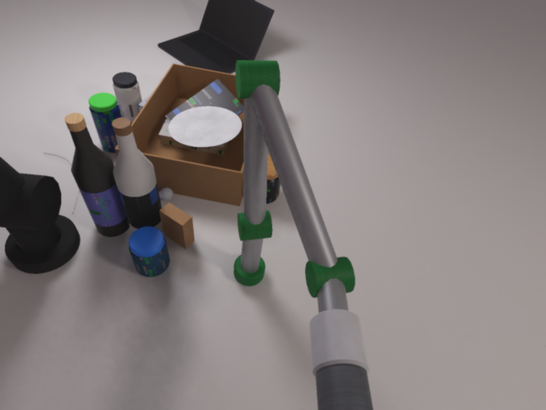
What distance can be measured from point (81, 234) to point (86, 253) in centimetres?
5.5

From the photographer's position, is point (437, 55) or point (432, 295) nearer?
point (432, 295)

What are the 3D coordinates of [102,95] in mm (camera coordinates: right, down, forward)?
(-427, -275, 906)

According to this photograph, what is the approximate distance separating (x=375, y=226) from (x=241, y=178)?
0.368 meters

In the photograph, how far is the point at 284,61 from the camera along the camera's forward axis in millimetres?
1407

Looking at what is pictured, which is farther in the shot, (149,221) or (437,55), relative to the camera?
(437,55)

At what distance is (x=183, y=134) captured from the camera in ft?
3.146

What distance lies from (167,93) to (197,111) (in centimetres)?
14.1

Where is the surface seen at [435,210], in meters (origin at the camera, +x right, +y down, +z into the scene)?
(0.444, 0.016, 0.986)

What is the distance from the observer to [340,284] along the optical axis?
19.38 inches

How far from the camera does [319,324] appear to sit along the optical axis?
44.1cm

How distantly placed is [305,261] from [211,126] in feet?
1.481

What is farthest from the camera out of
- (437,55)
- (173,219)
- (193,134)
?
(437,55)

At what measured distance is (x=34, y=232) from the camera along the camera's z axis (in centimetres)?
69.5

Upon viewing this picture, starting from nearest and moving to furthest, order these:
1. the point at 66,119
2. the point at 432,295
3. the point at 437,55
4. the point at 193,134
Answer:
the point at 66,119
the point at 432,295
the point at 193,134
the point at 437,55

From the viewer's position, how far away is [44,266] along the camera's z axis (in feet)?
2.399

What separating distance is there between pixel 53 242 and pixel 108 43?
92.6cm

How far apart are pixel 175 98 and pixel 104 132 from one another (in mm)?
301

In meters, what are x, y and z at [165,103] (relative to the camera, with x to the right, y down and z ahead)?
(-0.323, -0.304, 1.085)

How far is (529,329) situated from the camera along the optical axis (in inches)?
31.08

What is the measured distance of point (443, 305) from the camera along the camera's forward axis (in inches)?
31.68

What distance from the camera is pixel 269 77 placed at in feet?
1.646
